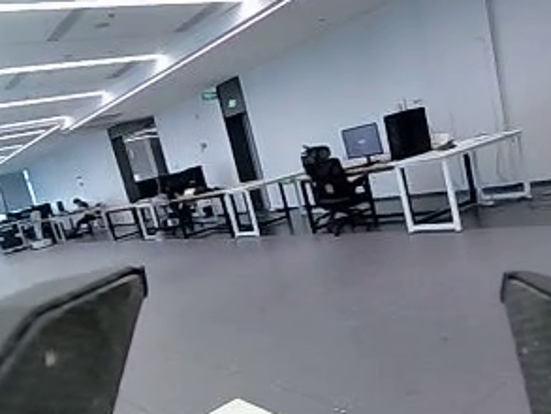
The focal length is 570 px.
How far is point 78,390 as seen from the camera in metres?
0.077

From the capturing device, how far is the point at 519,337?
88 mm

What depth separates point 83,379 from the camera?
0.078m

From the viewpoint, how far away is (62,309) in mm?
77

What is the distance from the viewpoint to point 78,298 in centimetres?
8.1
